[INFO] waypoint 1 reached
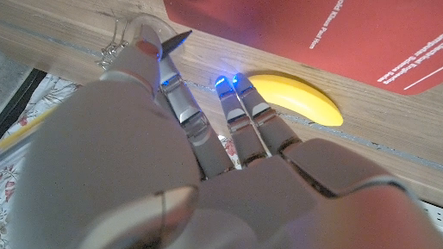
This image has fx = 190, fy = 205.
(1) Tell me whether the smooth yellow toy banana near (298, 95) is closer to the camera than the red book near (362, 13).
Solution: Nope.
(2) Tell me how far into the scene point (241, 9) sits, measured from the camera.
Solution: 15.3 centimetres.
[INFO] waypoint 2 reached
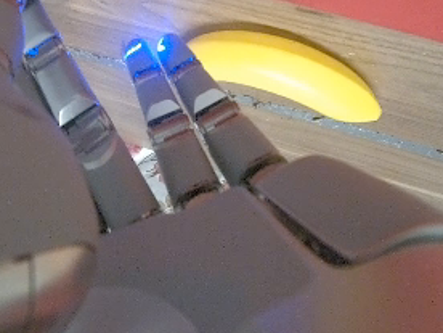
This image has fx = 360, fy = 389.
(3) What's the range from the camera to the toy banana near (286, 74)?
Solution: 26.2 centimetres.
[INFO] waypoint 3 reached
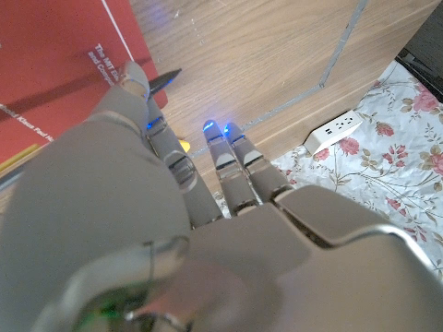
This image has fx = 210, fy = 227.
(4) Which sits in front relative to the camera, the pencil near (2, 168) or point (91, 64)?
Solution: Point (91, 64).
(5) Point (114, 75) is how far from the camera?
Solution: 14.6 centimetres.
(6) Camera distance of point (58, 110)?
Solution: 14.4 centimetres.
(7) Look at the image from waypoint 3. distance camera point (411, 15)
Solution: 36.5 centimetres.
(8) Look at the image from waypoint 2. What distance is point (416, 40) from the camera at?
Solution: 25.1 centimetres.
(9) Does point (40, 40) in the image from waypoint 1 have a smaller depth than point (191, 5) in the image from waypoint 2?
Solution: Nope.
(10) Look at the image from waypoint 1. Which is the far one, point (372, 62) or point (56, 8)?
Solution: Point (56, 8).
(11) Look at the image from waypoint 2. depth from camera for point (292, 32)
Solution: 25.9 centimetres.
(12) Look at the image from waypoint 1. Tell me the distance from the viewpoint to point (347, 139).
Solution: 35.5 centimetres.
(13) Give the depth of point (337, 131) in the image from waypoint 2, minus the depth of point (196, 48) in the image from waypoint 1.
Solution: 11.4 centimetres.
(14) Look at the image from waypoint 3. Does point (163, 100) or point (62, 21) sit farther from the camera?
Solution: Point (163, 100).
